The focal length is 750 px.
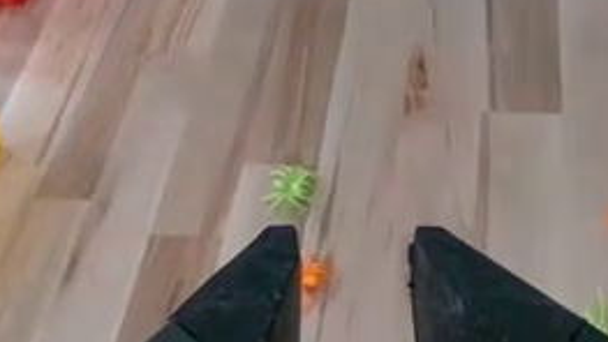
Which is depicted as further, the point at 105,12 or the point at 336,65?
the point at 105,12

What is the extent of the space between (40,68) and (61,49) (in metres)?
0.02

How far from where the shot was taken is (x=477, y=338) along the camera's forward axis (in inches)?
3.13

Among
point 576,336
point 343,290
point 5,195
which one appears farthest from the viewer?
point 5,195

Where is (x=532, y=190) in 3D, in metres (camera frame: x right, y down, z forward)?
(0.119, 0.010, 0.395)

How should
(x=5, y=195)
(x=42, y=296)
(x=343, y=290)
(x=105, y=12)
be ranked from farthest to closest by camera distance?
(x=105, y=12) → (x=5, y=195) → (x=42, y=296) → (x=343, y=290)

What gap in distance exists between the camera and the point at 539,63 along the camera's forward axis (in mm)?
440

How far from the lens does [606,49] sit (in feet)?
1.43

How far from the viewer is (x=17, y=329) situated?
40.4 cm

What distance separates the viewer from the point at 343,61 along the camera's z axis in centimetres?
46.9

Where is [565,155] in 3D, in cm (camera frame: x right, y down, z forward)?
(13.9, -0.8, 40.2)

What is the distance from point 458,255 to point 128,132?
398 mm

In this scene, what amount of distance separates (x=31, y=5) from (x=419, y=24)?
11.53 inches

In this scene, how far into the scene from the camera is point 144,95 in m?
0.48

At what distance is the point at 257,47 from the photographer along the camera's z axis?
0.49 meters

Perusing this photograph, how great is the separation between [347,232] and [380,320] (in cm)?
5.2

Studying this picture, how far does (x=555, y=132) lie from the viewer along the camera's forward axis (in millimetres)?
412

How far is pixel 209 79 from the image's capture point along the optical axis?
1.577ft

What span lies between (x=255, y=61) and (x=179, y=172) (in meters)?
0.09

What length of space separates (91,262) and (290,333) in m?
0.35

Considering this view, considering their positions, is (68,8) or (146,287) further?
(68,8)

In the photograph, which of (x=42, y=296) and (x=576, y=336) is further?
(x=42, y=296)

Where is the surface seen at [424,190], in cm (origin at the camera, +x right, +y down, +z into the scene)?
(6.4, 1.0, 40.6)
